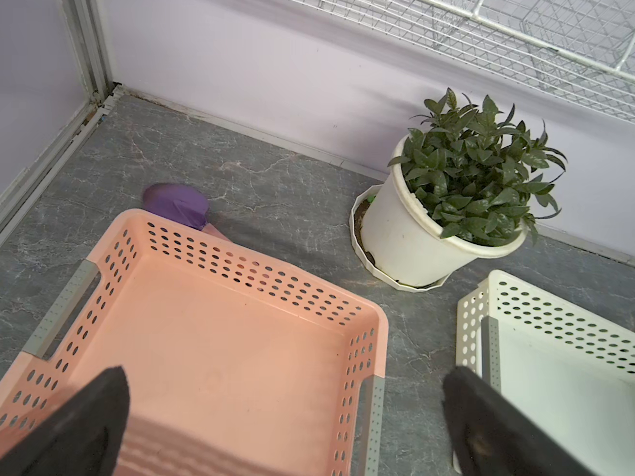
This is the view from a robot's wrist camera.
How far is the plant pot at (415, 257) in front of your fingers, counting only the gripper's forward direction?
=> Roughly 0.262 m
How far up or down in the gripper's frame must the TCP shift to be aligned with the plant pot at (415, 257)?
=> 0.147 m down
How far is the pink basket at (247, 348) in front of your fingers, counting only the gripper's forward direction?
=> Roughly 0.198 m
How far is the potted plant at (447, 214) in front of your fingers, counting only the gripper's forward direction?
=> Roughly 0.228 m
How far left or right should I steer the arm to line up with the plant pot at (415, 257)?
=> 0.166 m to the right
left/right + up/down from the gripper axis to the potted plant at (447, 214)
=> 0.172 m to the right and 0.073 m down
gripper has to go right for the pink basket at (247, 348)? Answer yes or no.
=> No
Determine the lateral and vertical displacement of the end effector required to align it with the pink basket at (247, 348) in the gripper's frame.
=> 0.035 m to the left and 0.218 m down
